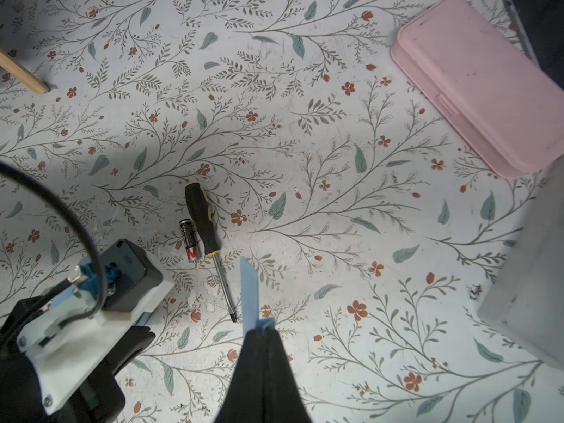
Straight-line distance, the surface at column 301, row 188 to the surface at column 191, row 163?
148mm
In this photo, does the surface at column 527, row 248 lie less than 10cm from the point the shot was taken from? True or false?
false
